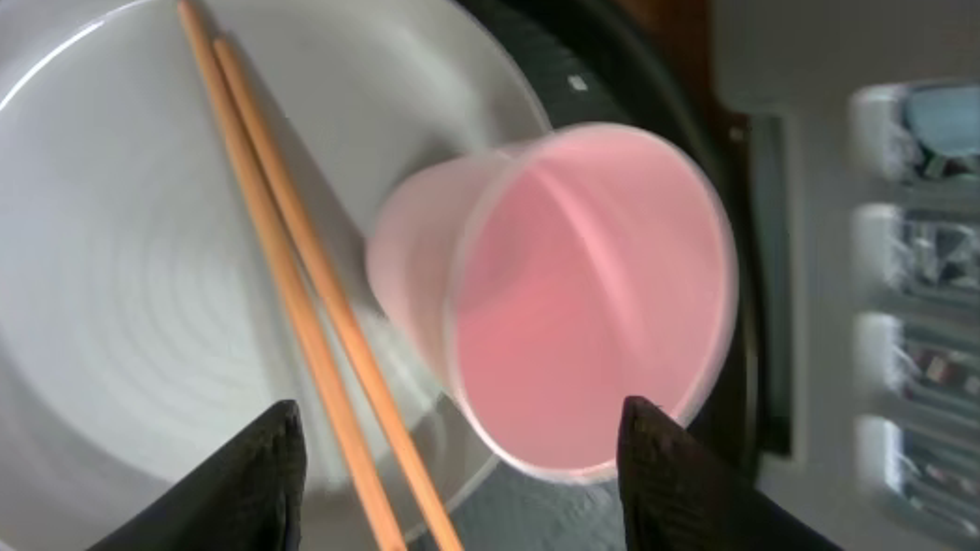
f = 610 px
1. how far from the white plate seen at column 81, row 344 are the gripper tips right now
That's about 0.133 metres.
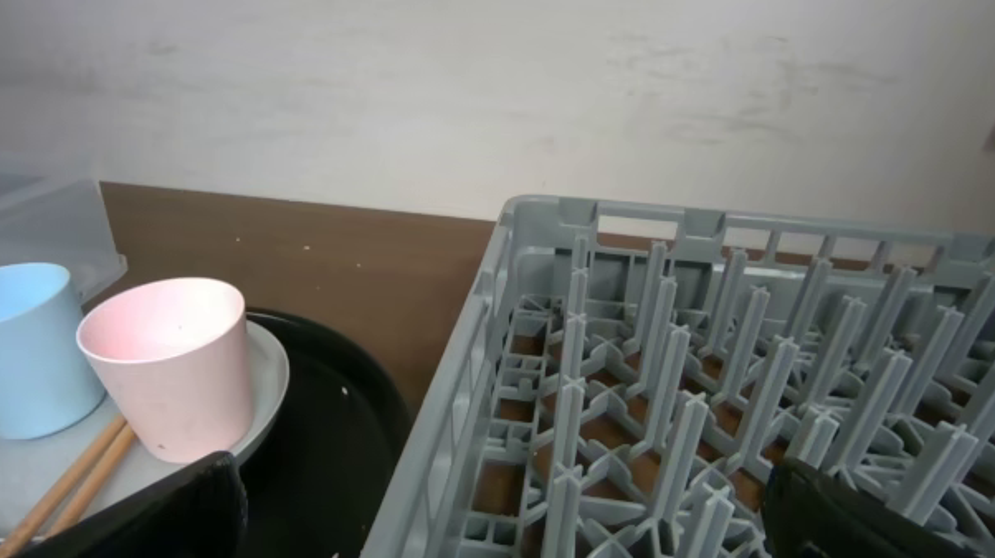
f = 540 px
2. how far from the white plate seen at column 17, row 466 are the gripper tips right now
That's about 0.346 metres.
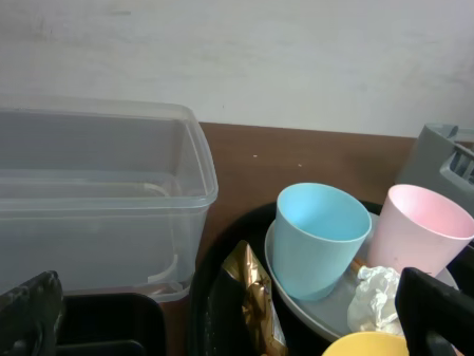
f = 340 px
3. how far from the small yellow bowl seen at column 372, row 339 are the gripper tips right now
That's about 0.192 metres.
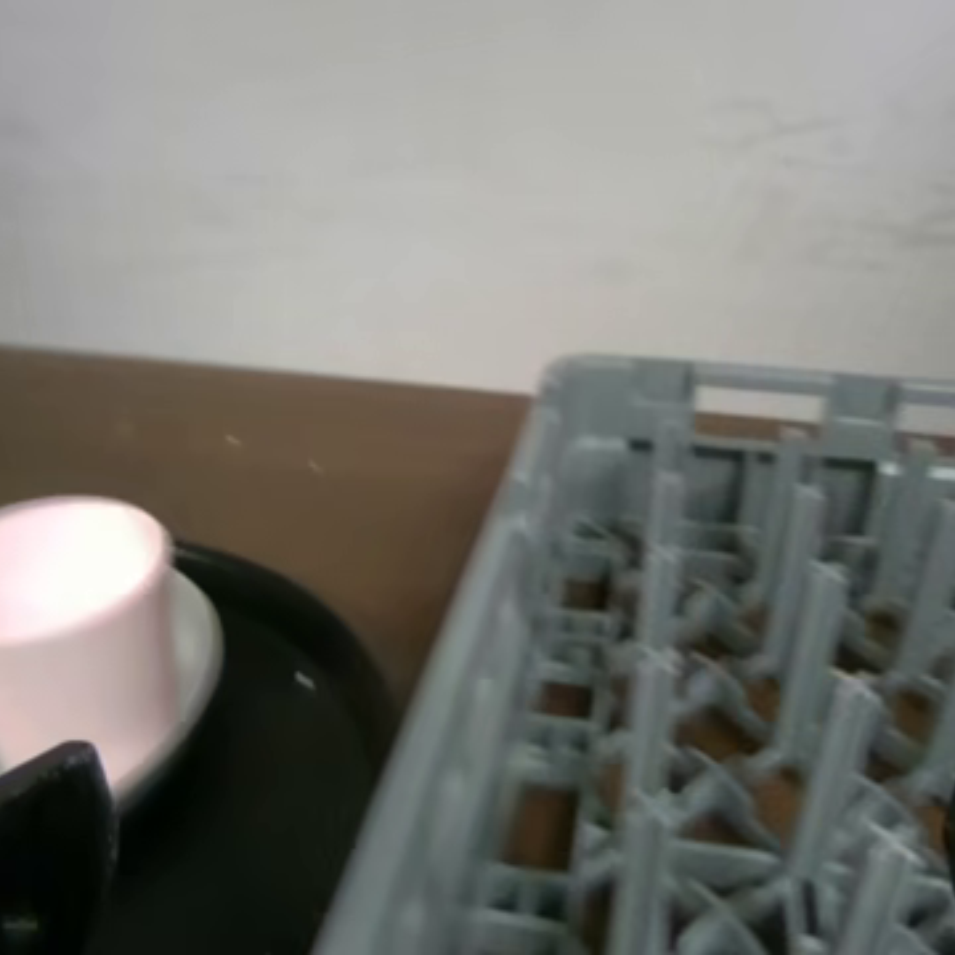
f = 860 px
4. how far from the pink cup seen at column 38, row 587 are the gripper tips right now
That's about 0.285 metres.
